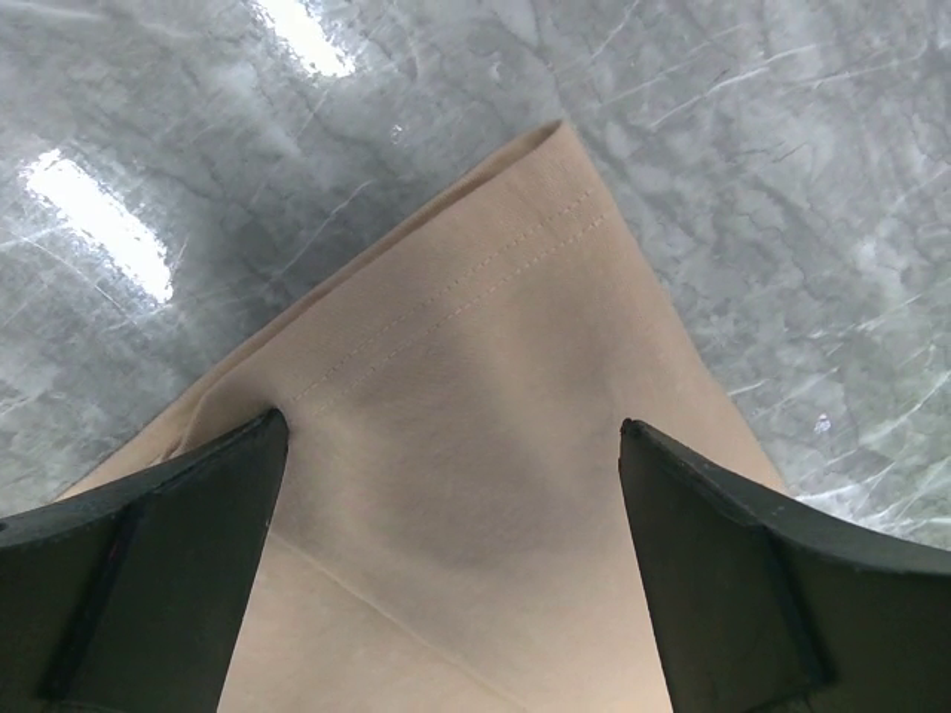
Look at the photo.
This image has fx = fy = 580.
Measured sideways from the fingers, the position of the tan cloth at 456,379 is 0.1 cm to the right.
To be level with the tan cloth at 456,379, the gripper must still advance 1.8 cm.
